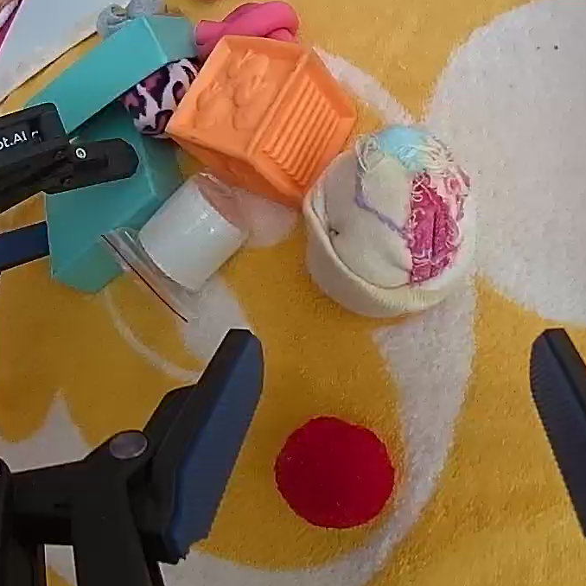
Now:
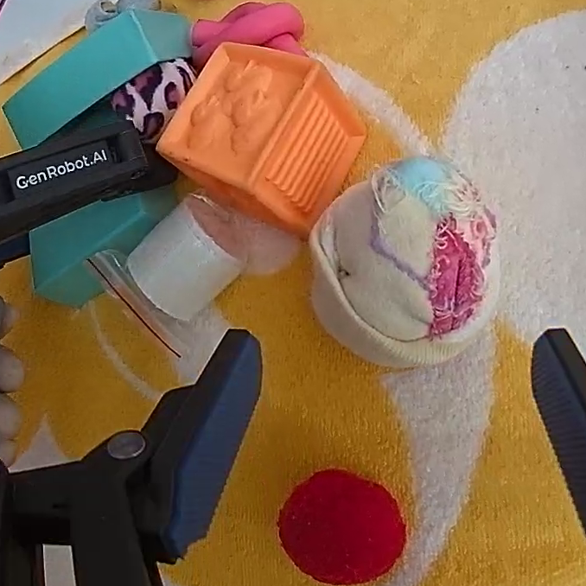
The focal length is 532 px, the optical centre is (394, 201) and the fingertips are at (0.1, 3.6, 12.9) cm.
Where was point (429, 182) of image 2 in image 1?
[406, 145]
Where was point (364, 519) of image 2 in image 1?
[354, 459]
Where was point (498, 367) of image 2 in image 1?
[479, 319]
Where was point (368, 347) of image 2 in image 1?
[357, 297]
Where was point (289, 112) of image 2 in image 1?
[283, 92]
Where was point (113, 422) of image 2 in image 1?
[124, 400]
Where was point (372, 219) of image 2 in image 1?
[356, 178]
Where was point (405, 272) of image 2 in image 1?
[386, 223]
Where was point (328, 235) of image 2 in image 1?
[320, 199]
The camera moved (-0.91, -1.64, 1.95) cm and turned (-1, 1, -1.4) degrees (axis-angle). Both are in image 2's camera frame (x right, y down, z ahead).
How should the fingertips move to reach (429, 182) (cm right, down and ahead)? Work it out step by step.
Match in image 1: (406, 145)
Lens distortion: small
With the camera's turn undone = (406, 145) rotated by (1, -1, 1.4) degrees = (398, 136)
Disparity in y = 136 - 182 = -46 px
Pixels from centre = 136 - 201 = -65 px
Depth = (focal length · move down - pixels from centre · move ahead) / disparity = (532 · (-1.64) - (-65) · 1.95) / (-46) = (-872.48 - (-126.75)) / (-46) = -745.73 / (-46) = 16.2 cm
Right of the camera = (x - centre x) · depth / focal length = (429 - 394) · 16.2 / 532 = 1.1 cm
Down from the camera = (y - centre y) · depth / focal length = (182 - 201) · 16.2 / 532 = -0.6 cm
Offset = (right, down, depth) - fingertips = (1.1, -0.6, 16.2) - (0.1, 3.6, 12.9) = (1.0, -4.2, 3.3) cm
Between the fingers? no
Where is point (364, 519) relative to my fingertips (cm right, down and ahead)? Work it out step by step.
Match in image 1: (354, 459)
Lens distortion: too large to triangulate
Depth ≈ 14.4 cm
Right of the camera ≈ -0.9 cm
Down from the camera ≈ 9.9 cm
Offset = (right, down, depth) - fingertips = (-0.9, 9.9, 14.4) - (0.1, 3.6, 12.9) = (-1.0, 6.3, 1.5) cm
Between the fingers? no
